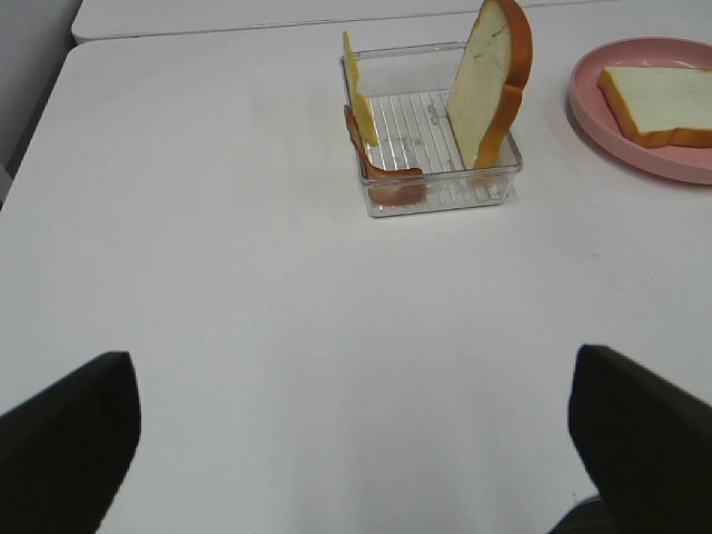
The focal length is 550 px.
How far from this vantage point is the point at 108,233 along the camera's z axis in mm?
477

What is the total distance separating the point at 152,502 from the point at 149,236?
0.721 ft

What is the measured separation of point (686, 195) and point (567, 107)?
148mm

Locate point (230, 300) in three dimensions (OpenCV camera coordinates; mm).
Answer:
(-96, 45, 428)

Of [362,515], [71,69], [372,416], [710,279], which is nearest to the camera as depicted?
[362,515]

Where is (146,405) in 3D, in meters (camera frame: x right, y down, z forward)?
(-0.141, 0.111, 0.376)

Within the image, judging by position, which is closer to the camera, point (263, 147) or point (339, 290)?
point (339, 290)

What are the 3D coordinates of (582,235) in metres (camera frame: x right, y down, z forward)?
(0.190, -0.006, 0.460)

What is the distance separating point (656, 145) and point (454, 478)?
363 mm

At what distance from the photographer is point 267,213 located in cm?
48.8

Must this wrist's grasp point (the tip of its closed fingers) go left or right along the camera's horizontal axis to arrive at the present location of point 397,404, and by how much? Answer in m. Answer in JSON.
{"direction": "right", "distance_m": 0.030}

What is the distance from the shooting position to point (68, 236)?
47.6cm

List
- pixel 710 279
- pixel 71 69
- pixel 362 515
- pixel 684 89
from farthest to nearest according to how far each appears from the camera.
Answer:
1. pixel 71 69
2. pixel 684 89
3. pixel 710 279
4. pixel 362 515

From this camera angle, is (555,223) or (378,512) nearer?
(378,512)

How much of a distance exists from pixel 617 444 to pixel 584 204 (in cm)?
41.6

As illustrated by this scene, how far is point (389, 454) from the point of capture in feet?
1.145

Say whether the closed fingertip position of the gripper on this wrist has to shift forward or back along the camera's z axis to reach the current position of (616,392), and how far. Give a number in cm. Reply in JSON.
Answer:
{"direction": "back", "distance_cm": 1.8}

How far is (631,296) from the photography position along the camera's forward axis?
0.420m

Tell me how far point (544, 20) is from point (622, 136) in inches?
9.05

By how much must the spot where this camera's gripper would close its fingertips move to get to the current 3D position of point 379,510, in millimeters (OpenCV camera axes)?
(16, 127, 207)

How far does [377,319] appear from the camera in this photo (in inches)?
16.26

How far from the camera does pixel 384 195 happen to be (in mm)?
464

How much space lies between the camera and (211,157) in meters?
0.538

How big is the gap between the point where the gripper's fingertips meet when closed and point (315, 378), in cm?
27.2

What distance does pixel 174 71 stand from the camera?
2.080ft

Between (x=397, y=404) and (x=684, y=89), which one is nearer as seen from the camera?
(x=397, y=404)

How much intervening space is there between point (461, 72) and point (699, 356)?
0.311 m
